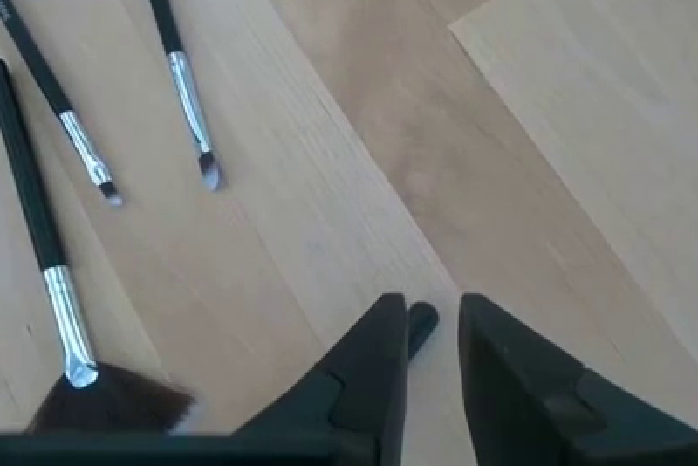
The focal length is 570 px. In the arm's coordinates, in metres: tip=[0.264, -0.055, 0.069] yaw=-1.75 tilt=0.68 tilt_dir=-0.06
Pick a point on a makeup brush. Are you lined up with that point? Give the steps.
Makeup brush: pixel (423, 325)
Spot straight below the gripper: (440, 363)
Error right in the picture ≈ -0.005 m
Error up in the picture ≈ 0.011 m
Picture right, in the arm's axes = (cos(yaw), sin(yaw)) = (cos(-1.75), sin(-1.75)) = (-0.178, -0.984)
Picture up, in the arm's axes = (-sin(yaw), cos(yaw)) = (0.984, -0.178)
Move = error right × picture right + error up × picture up = -0.005 × (-0.178, -0.984) + 0.011 × (0.984, -0.178) = (0.012, 0.003) m
Target = tip + move = (0.264, -0.055) + (0.012, 0.003) = (0.276, -0.052) m
Distance to move = √(0.012² + 0.003²) = 0.012 m
Lined up (within 0.02 m)? 0.012 < 0.02, so yes
